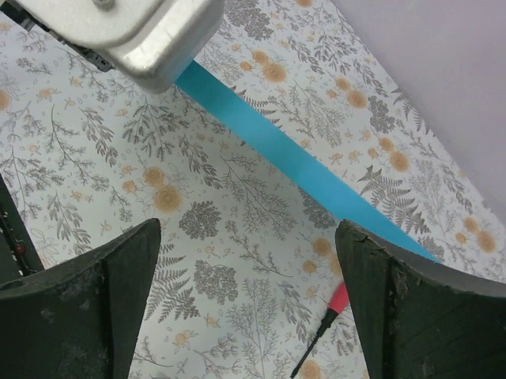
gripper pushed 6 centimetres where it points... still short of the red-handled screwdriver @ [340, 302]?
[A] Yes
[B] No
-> A
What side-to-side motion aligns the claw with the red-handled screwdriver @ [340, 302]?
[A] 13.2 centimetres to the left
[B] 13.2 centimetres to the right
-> B
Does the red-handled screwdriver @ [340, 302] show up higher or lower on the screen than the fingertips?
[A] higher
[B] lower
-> B
